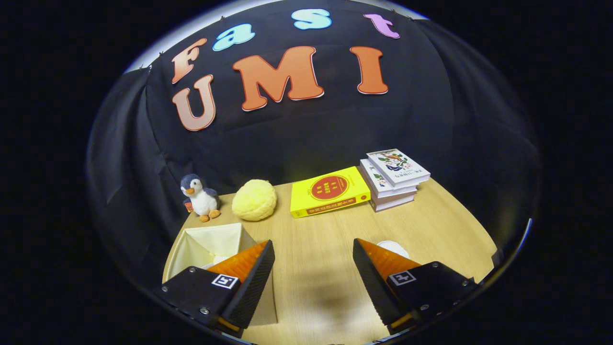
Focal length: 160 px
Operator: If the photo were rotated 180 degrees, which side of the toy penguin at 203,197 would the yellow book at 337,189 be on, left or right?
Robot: Left.
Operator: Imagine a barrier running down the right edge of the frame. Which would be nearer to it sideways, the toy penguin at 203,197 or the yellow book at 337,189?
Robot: The yellow book.
